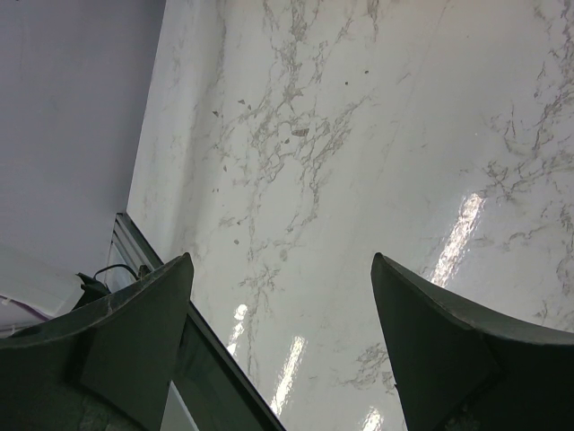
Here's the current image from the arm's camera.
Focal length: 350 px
Question: I'd like the distance from the camera to the surface at (259, 220). Reply in plain English.
Answer: The surface at (259, 220) sits 42 cm from the camera.

Question: Camera distance of the surface at (271, 191)? Reply in plain English.
Answer: From the lens, the surface at (271, 191) is about 41 cm away.

Question: In this picture, how far from the camera is the surface at (335, 353)? Reply in plain English.
Answer: From the lens, the surface at (335, 353) is about 33 cm away.

Question: Which is more close to camera, the surface at (162, 359) or the surface at (190, 367)? Reply in plain English.
Answer: Between the surface at (162, 359) and the surface at (190, 367), the one closer to the camera is the surface at (162, 359).

Question: Please compute the straight-line distance between the surface at (190, 367) and the surface at (319, 411). Reply in plain English.
Answer: As the crow flies, the surface at (190, 367) to the surface at (319, 411) is 26 cm.

Question: Would you say the surface at (319, 411) or the surface at (126, 189) is farther from the camera? Reply in plain English.
Answer: Checking the surface at (319, 411) against the surface at (126, 189), the farther from the camera turns out to be the surface at (126, 189).

